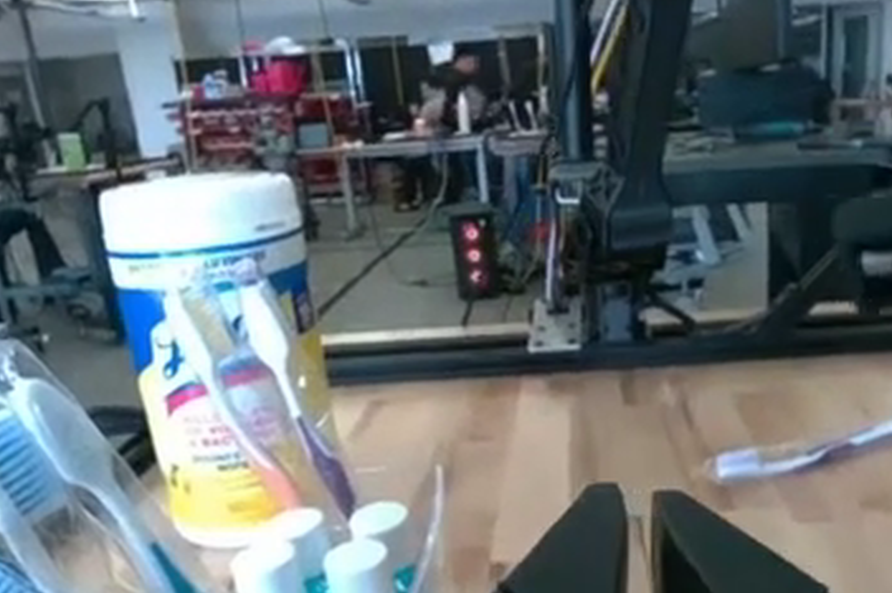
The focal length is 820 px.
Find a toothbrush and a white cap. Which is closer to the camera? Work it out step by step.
Toothbrush: at (57, 421), depth: about 21.1 cm
White cap: at (356, 561), depth: about 29.8 cm
Depths: 21.1 < 29.8
Answer: toothbrush
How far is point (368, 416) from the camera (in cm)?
68.8
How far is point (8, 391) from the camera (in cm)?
20.0
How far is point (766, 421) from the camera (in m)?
0.62
